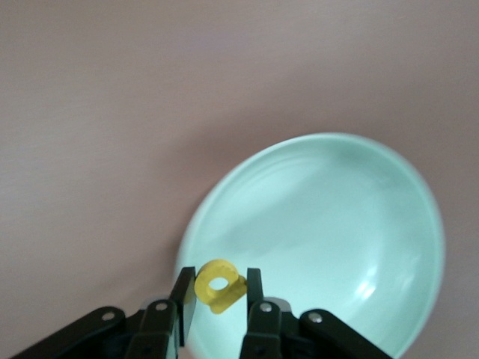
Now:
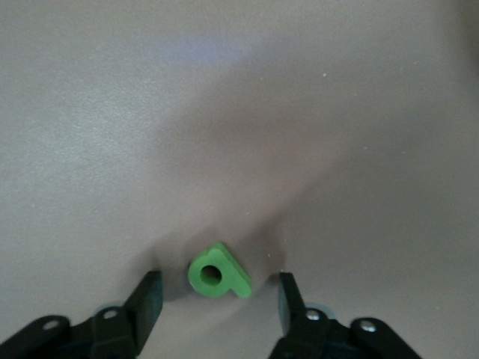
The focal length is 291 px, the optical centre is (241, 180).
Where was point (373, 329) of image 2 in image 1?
on the gripper
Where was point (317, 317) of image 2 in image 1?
on the gripper
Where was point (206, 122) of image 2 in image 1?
out of view
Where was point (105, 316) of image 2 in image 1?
on the gripper
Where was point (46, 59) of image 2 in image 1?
out of view
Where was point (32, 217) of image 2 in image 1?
out of view
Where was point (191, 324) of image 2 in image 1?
out of view
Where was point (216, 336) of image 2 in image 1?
out of view
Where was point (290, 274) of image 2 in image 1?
on the gripper
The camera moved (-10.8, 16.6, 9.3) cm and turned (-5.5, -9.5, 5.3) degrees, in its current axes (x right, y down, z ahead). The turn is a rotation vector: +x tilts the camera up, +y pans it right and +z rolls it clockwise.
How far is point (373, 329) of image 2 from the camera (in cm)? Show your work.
In image 1: it moves with the camera, so can't triangulate
Depth by eye ≈ 10.1 cm
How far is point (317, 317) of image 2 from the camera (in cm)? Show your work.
In image 1: it moves with the camera, so can't triangulate
Depth by eye ≈ 11.0 cm
